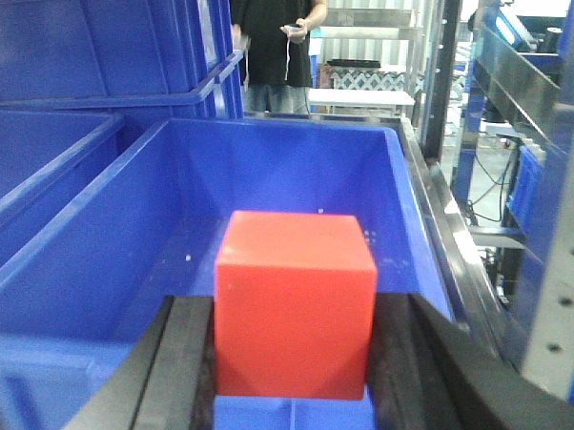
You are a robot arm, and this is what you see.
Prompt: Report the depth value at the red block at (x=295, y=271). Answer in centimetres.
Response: In camera coordinates, the red block at (x=295, y=271) has a depth of 10.0 cm.

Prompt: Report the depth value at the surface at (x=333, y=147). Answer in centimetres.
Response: In camera coordinates, the surface at (x=333, y=147) has a depth of 70.4 cm.

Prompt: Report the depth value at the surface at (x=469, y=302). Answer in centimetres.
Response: In camera coordinates, the surface at (x=469, y=302) has a depth of 58.7 cm.

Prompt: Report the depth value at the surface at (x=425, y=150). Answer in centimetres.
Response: In camera coordinates, the surface at (x=425, y=150) has a depth of 102.3 cm.

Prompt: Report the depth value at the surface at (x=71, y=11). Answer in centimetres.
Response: In camera coordinates, the surface at (x=71, y=11) has a depth of 66.4 cm.

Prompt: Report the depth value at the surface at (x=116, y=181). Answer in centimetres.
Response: In camera coordinates, the surface at (x=116, y=181) has a depth of 54.0 cm.

